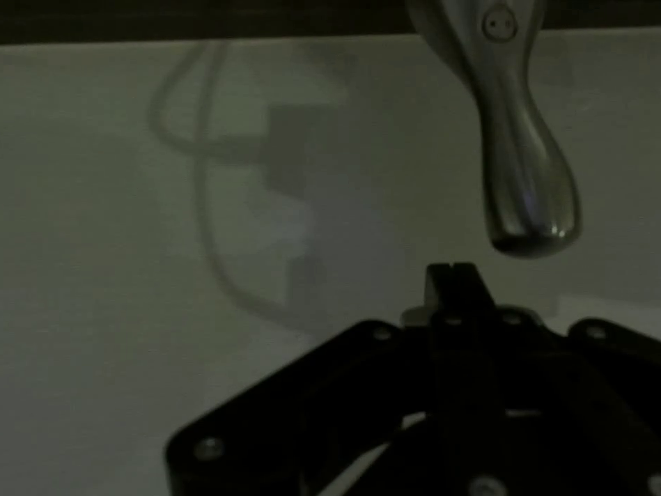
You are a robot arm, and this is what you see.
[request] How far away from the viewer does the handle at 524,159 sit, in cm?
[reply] The handle at 524,159 sits about 13.1 centimeters away.
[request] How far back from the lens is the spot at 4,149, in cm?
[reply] Looks like 26.7 centimeters.
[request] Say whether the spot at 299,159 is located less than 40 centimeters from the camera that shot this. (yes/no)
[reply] yes
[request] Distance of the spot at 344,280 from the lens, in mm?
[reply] I'd estimate 256 millimeters.
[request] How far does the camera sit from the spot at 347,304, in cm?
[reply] Maybe 25.4 centimeters.
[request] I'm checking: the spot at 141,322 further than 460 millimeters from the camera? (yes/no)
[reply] no
